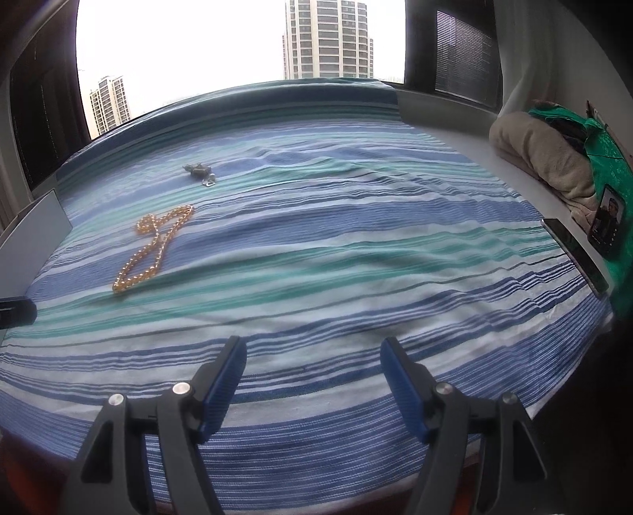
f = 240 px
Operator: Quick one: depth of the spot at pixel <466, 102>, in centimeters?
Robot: Maybe 66.4 cm.
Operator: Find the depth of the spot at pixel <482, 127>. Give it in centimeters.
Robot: Its depth is about 67.5 cm.
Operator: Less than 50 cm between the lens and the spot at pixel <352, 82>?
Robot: no
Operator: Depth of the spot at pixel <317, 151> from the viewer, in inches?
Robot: Its depth is about 15.5 in.
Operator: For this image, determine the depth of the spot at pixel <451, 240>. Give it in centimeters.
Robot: Around 21.4 cm.
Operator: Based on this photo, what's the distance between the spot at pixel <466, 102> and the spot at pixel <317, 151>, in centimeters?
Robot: Straight line: 84.3 cm.
